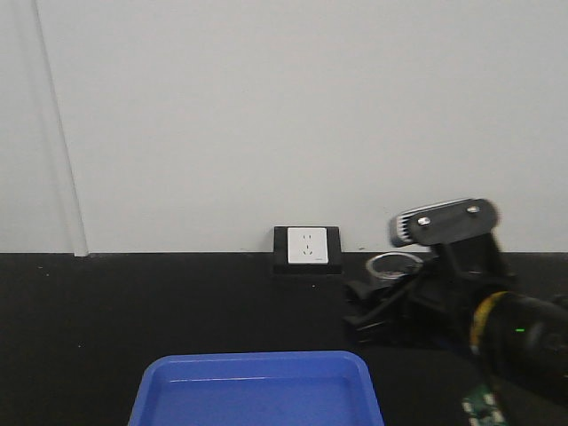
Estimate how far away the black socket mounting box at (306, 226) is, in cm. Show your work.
Real size ≈ 14.5 cm
Opposite edges: (273, 227), (338, 225)
Apparent size = √((338 - 273)² + (227 - 225)²) = 65 px
Focal length ≈ 440 px
Distance from the camera = focal length · real size / apparent size = 440 · 14.5 / 65 = 98.2 cm
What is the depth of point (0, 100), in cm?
85.4
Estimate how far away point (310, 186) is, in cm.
94.6
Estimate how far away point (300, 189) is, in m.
0.948
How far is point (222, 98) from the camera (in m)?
0.858
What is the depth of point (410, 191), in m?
0.947
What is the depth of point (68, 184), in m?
0.932
